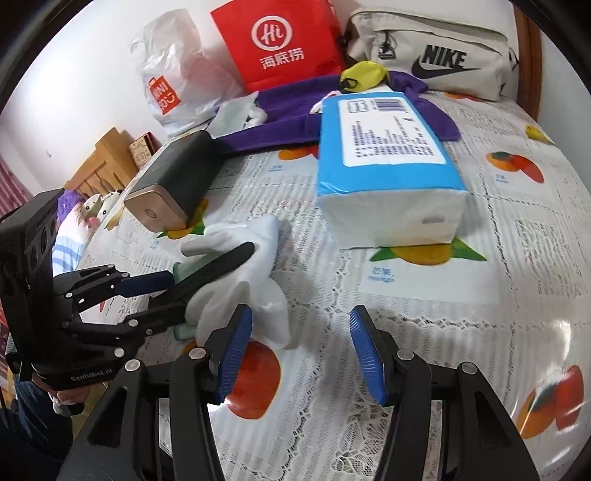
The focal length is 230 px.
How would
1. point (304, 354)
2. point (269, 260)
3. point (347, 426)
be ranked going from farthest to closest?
point (269, 260) → point (304, 354) → point (347, 426)

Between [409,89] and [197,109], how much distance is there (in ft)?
1.467

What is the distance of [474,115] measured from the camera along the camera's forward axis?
0.228m

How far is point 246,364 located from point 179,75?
0.536 meters

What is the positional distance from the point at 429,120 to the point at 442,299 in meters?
0.200

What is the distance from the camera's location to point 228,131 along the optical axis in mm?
298

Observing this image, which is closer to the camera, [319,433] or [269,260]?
[319,433]

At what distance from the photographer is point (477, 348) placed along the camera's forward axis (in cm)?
9.5

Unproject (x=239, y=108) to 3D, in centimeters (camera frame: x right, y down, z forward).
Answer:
(-9.9, -23.4, 31.0)

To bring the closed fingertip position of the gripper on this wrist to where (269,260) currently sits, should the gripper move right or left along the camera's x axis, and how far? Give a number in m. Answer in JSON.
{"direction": "left", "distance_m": 0.022}

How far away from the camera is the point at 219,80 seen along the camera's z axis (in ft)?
1.286

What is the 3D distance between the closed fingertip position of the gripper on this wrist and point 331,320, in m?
0.020

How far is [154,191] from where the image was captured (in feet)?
0.620

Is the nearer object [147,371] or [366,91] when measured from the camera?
[147,371]

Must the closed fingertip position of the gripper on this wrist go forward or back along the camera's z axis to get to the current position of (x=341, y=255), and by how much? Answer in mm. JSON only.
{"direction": "forward", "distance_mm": 30}

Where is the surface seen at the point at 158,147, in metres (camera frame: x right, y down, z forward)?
(-0.599, -0.440, 0.753)

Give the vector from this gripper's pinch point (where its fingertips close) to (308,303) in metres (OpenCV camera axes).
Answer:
(0.005, -0.003, 0.016)

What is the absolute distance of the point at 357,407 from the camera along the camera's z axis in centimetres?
10.3

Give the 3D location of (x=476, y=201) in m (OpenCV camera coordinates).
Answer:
(0.152, -0.043, 0.150)

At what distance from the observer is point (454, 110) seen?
0.244 m

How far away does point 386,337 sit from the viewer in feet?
0.297

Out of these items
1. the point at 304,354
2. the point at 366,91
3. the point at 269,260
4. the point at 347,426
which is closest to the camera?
the point at 347,426

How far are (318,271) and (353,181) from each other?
67 mm

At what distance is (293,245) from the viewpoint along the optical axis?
0.177 m

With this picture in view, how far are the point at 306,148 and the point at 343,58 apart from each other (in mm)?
299

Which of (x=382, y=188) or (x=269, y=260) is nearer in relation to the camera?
(x=382, y=188)

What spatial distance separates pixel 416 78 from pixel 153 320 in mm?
508
